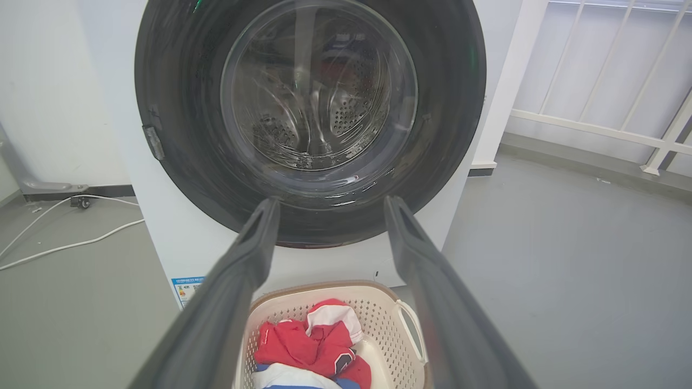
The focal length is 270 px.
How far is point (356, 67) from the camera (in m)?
0.423
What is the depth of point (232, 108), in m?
0.409
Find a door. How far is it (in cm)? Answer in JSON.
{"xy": [178, 114], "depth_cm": 35.6}
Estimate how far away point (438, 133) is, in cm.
43.2
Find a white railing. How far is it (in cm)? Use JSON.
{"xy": [601, 129], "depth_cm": 145.4}
